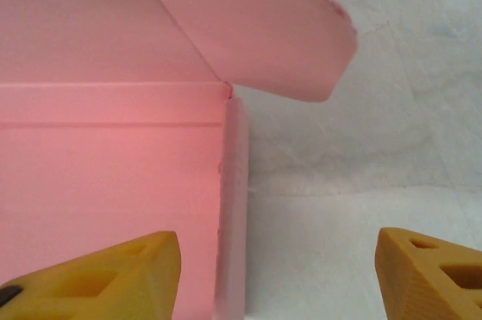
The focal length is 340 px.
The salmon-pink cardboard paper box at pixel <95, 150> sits 0.116 m from the gripper's fingertips.
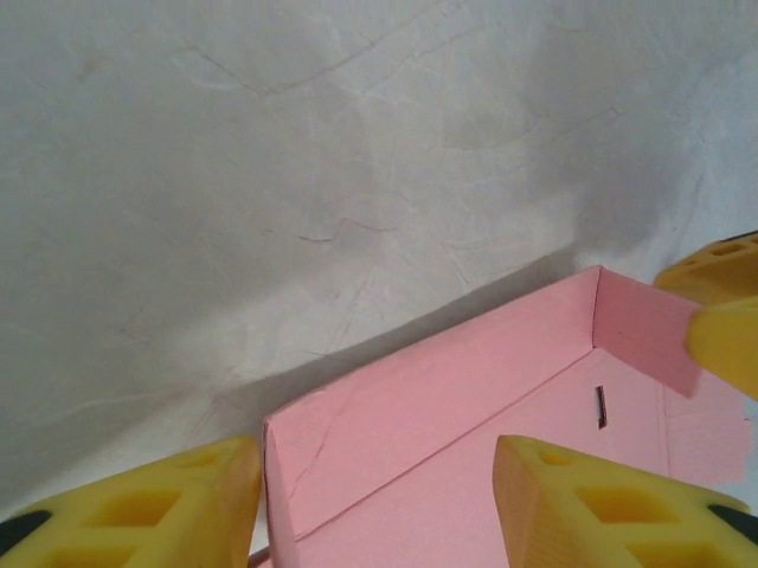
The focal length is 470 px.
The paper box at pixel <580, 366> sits 0.136 m from the gripper's fingertips.
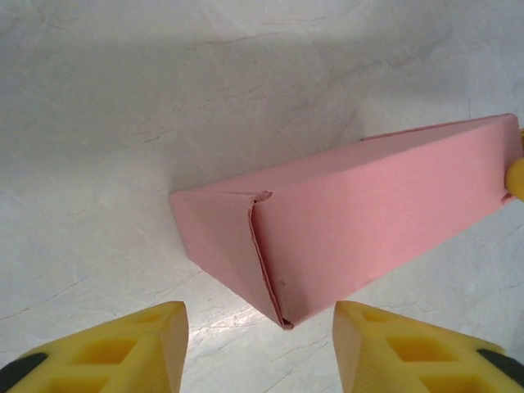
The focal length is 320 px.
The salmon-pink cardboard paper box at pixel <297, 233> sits 0.027 m from the gripper's fingertips.
